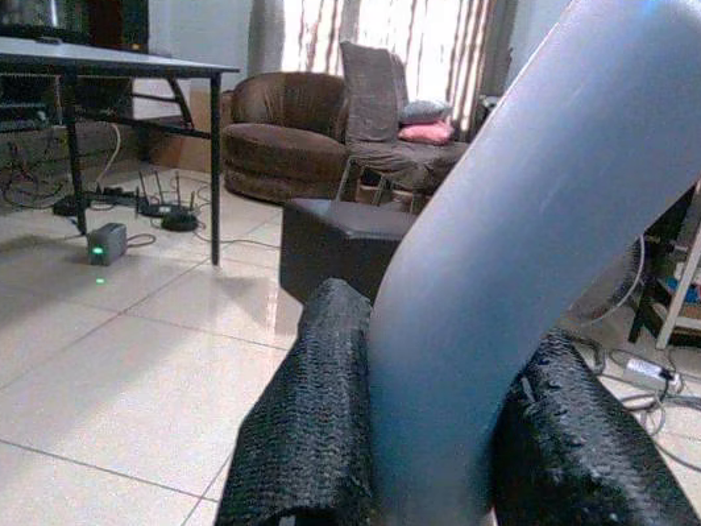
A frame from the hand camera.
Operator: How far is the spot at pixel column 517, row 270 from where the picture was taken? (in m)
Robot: 0.062 m
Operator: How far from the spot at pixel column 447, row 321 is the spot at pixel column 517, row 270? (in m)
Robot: 0.010 m
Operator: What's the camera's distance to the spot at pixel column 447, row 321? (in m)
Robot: 0.065 m
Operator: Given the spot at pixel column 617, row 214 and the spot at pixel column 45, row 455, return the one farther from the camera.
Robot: The spot at pixel column 45, row 455
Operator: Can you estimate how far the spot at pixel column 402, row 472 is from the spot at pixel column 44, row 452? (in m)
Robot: 1.040 m
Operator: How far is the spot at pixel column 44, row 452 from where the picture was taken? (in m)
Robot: 0.921 m
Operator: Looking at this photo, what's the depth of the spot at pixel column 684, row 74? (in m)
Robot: 0.056 m
